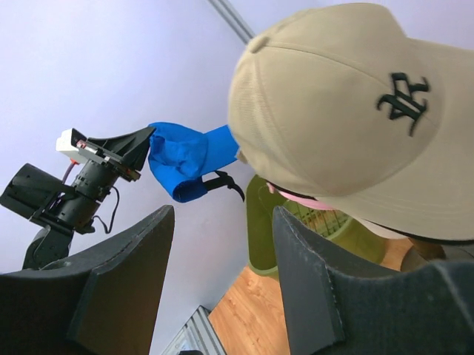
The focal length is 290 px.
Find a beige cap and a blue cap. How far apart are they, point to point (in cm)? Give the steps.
Beige cap: pixel (351, 111), depth ≈ 20.5 cm
Blue cap: pixel (185, 154), depth ≈ 46.4 cm
Difference across the image ≈ 16.3 cm
Depth difference = 46.4 − 20.5 = 25.9 cm
Straight-line distance = √(difference across the image² + depth difference²) = √(16.3² + 25.9²) = 30.6 cm
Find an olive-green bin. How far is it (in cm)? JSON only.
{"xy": [352, 237], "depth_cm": 53.4}
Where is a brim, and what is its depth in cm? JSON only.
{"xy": [425, 201], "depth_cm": 22.6}
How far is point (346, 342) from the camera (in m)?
0.062
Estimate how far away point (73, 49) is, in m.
0.687
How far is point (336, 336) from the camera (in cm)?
6.5
